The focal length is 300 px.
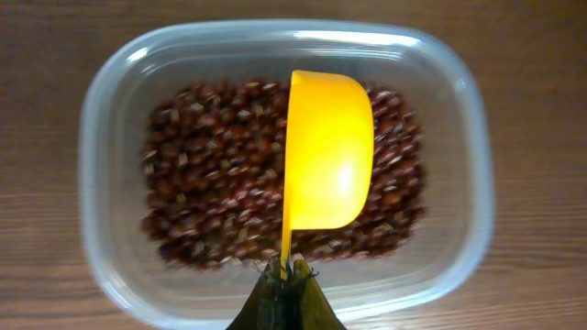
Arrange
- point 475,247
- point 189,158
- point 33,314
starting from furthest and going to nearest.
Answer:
point 475,247
point 33,314
point 189,158

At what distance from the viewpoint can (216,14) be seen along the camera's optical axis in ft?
0.632

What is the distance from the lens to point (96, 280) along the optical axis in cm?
16.8

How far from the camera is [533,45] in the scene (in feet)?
0.732

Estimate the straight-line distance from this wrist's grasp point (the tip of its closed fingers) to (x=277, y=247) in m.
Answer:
0.052

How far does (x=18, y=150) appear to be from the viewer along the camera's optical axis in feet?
0.555

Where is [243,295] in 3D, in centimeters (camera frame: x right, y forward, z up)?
(-2.8, 17.8, -7.9)

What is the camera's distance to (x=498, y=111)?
0.701ft

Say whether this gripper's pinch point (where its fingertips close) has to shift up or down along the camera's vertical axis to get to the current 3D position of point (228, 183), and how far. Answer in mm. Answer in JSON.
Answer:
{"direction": "up", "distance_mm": 26}

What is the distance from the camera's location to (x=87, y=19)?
181 millimetres

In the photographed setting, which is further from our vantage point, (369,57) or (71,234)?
(369,57)

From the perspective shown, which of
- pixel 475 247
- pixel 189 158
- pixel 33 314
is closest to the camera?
pixel 189 158

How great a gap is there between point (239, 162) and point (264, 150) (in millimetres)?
13

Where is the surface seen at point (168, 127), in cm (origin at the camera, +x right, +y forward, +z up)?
(-5.6, 13.5, 1.7)

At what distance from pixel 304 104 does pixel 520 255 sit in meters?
0.201

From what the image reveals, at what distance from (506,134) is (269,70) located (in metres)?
0.175

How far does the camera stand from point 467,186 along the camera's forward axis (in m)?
0.204

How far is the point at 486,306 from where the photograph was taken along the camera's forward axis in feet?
0.650

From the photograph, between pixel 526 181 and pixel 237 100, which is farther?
pixel 526 181

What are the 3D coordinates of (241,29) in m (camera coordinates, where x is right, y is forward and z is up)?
(-0.031, 0.187, 0.085)

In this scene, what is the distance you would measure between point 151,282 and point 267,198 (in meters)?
0.092

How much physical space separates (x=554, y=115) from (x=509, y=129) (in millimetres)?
40

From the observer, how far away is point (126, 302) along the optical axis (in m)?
0.169

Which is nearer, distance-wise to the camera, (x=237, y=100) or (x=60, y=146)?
(x=237, y=100)

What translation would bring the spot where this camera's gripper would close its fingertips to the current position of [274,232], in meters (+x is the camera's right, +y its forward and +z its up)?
(-0.008, 0.051, 0.002)

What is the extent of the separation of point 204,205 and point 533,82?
0.249 m

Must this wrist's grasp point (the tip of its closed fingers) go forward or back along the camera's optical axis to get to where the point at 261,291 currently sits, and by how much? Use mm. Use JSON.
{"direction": "back", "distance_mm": 25}
